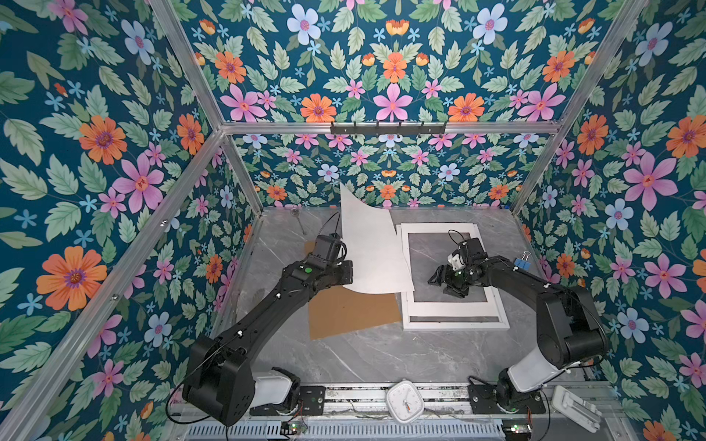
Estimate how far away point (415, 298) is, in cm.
94.0
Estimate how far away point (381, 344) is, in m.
0.852
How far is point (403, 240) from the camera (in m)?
1.082
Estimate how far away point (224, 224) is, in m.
1.021
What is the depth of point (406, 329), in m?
0.865
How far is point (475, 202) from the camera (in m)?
1.241
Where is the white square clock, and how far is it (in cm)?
(405, 401), 72.0 cm
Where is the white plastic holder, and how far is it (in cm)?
(585, 414), 71.2 cm
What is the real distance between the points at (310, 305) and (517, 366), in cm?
63.7
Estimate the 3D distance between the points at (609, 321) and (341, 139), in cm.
103.2
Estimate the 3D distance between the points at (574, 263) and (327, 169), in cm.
96.5
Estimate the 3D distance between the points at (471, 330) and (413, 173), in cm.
63.5
